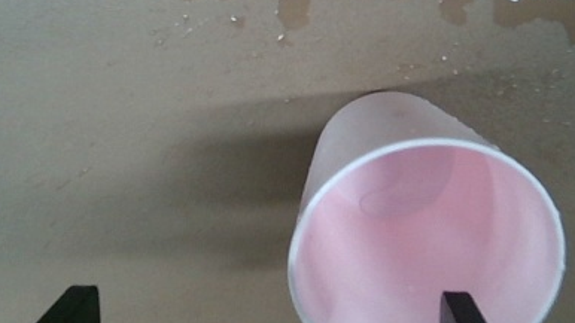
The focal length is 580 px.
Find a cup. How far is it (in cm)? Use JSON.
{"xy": [416, 213], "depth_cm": 24.2}
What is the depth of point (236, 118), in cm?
23.4
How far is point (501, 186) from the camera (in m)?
0.193
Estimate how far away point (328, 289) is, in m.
0.195
